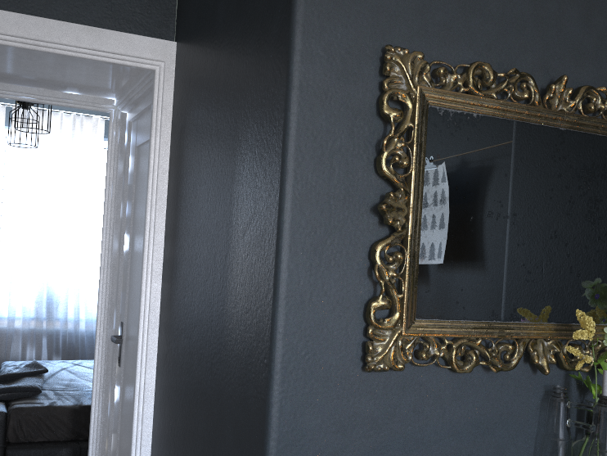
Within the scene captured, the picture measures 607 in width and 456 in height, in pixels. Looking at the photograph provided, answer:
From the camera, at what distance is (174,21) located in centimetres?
271

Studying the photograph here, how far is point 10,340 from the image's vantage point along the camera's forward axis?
6.61 meters

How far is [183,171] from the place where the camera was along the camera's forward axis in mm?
2452

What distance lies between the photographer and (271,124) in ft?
5.70

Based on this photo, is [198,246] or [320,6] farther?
[198,246]

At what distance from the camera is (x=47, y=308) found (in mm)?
6747

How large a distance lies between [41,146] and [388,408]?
5.85 meters

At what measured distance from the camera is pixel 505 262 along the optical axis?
187cm

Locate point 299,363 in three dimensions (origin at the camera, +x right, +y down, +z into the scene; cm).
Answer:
(-1, 31, 165)

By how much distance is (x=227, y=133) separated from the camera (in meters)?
2.05

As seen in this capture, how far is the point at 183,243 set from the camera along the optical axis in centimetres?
239

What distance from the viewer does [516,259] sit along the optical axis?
1883mm

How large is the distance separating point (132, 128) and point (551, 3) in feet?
6.84

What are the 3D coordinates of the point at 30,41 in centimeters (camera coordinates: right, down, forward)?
(-92, -63, 248)

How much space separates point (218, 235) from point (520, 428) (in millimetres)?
972

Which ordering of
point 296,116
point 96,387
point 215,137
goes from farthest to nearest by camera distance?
point 96,387 > point 215,137 > point 296,116

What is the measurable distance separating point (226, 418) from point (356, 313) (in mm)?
471

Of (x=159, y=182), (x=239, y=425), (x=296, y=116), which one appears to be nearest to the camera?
(x=296, y=116)

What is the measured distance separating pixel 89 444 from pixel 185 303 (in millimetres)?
1540

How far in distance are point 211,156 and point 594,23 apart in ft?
3.73

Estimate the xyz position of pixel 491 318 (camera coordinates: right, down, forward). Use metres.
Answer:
(0.48, 0.23, 1.85)

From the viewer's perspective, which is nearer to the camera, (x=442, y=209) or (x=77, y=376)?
(x=442, y=209)

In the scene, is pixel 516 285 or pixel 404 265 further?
pixel 516 285
